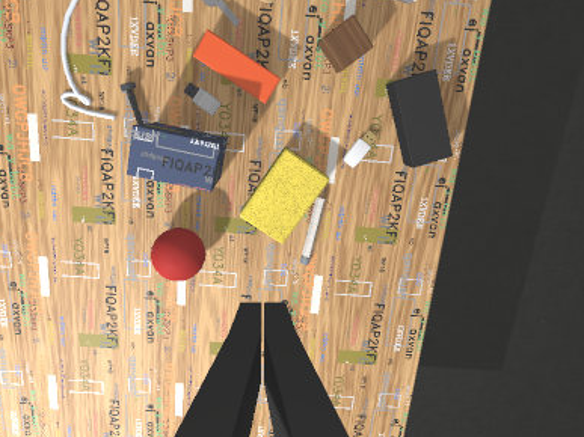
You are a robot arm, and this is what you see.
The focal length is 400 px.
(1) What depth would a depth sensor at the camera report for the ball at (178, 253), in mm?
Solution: 387
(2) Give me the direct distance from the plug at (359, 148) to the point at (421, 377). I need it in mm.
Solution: 1247
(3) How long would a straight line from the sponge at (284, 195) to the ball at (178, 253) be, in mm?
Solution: 122
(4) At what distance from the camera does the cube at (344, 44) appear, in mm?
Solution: 364
